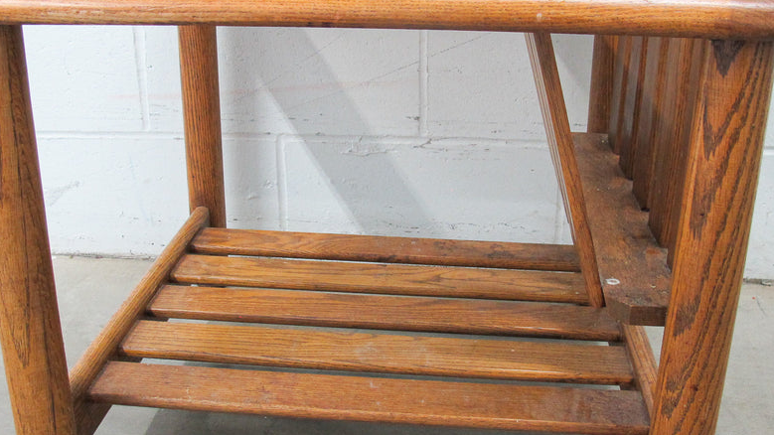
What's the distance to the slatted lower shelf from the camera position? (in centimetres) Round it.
Around 129 cm.
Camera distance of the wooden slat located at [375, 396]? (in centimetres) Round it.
That's 118 cm.
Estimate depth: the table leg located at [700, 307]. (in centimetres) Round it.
Maybe 103 cm.
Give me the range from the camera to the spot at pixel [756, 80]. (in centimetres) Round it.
The spot at pixel [756, 80] sits about 98 cm away.
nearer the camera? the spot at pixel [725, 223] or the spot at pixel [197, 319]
It looks like the spot at pixel [725, 223] is nearer.
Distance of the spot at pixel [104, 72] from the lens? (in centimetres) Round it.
The camera is 169 cm from the spot at pixel [104, 72].
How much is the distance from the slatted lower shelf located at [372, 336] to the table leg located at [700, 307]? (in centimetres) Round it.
Estimated: 35 cm.
